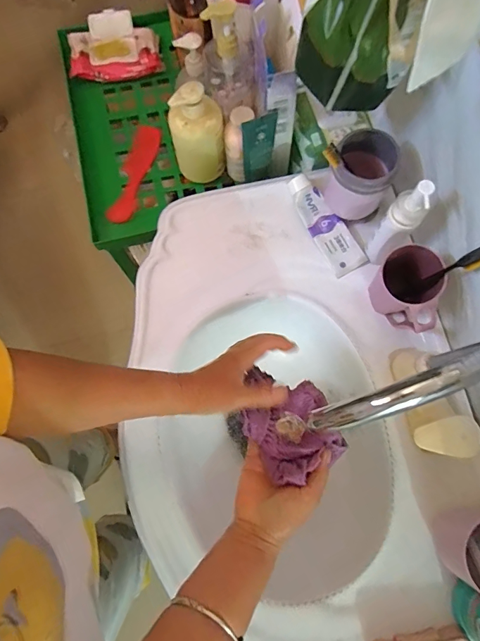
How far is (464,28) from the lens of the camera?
0.326m

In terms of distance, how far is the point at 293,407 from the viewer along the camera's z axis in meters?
0.431

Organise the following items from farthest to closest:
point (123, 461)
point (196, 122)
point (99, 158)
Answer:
point (99, 158) > point (196, 122) > point (123, 461)

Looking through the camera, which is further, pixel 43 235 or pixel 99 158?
pixel 43 235

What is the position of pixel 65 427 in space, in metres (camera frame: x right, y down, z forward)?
(-0.165, 0.102, 0.377)

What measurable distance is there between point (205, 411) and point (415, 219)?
0.339 m

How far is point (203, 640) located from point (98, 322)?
1.282m

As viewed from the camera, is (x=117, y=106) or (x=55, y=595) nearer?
(x=55, y=595)

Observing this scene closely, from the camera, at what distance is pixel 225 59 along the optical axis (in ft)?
1.958

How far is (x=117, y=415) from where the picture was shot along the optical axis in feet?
1.293

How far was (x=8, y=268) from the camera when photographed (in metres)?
1.520

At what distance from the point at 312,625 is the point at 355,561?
0.093 metres

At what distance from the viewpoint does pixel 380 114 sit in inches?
24.51

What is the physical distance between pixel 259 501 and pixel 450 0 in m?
0.466

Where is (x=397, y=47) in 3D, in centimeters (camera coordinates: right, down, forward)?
(15.7, -27.2, 39.6)

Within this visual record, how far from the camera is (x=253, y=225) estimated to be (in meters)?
0.626

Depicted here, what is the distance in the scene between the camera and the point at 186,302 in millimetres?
604

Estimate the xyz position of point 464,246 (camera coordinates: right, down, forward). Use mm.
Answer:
(279, -92, 495)

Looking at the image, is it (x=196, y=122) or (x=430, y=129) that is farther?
(x=196, y=122)

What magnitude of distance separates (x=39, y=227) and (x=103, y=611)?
4.400 feet

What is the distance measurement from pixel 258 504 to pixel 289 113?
0.536 m

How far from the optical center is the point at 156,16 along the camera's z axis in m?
0.852

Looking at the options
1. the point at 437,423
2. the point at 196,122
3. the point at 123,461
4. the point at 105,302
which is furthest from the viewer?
the point at 105,302
